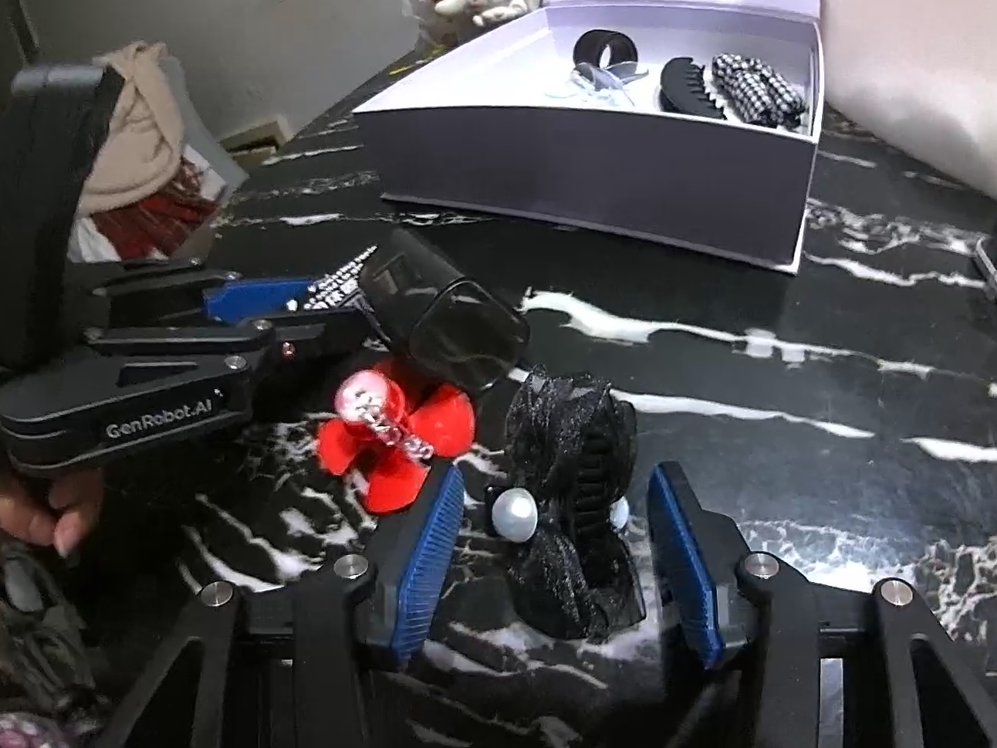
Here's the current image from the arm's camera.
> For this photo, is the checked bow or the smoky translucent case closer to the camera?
The smoky translucent case.
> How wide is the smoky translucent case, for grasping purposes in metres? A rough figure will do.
0.03 m.
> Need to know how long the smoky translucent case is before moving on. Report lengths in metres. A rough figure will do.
0.06 m.
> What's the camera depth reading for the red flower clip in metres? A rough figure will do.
0.12 m.
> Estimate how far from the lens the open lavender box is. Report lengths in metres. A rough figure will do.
0.18 m.
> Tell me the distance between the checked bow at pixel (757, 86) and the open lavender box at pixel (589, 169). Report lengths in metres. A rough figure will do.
0.15 m.
